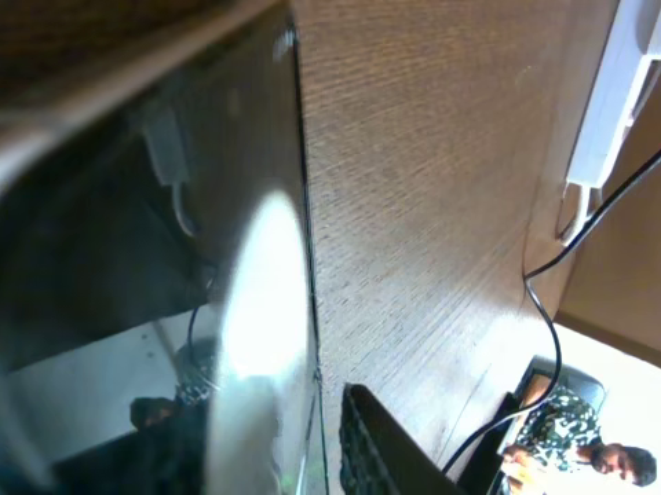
Input: How far is the surface at (205,143) to the surface at (537,140)?
Output: 23.7 cm
Input: Is the surface at (391,343) at a shallower depth than the surface at (537,140)?
Output: Yep
Input: So how far away from us is the surface at (568,292) in this picture?
Output: 85.7 cm
